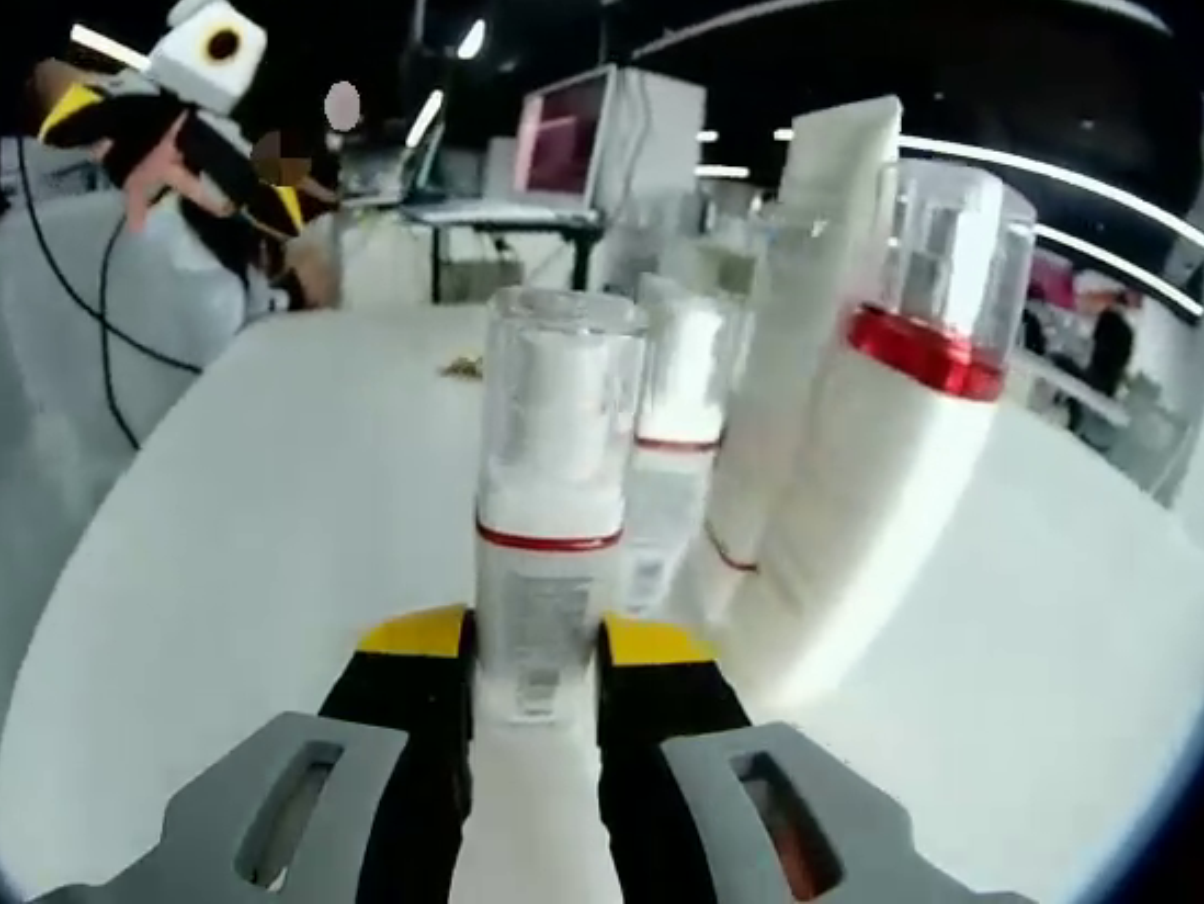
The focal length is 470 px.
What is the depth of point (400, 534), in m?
0.195
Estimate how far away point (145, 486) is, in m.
0.189
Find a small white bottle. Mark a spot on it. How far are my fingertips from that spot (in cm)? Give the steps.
Where the fingertips would meet: at (576, 590), depth ≈ 12.8 cm
Small white bottle: at (534, 492), depth ≈ 8.6 cm
Forward = object depth - fingertip depth = 8.6 - 12.8 = -4.2 cm
Right of the fingertips ≈ -1.2 cm
Down from the fingertips ≈ -3.8 cm
Distance = sqrt(forward^2 + right^2 + down^2) = sqrt((-4.2)^2 + (-1.2)^2 + (-3.8)^2) = 5.8 cm
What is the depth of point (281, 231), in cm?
22.1
